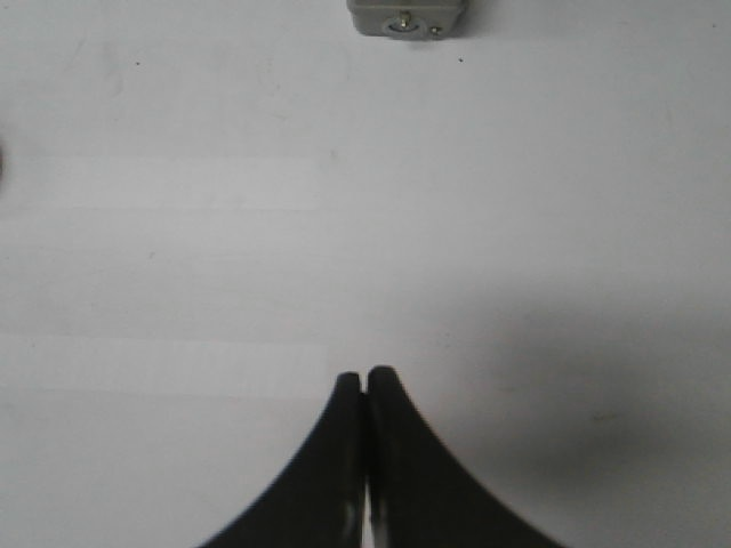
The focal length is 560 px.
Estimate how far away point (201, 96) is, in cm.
32.2
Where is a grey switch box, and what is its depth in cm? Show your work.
Location: (407, 19)
Edges: (353, 19), (456, 19)
Apparent span = 456 − 353 = 103 px
Physical span ≈ 5.4 cm
Distance = focal length × physical span / apparent span = 560 × 5.4 / 103 = 29.4 cm
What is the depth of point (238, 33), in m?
0.324
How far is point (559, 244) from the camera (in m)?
0.308
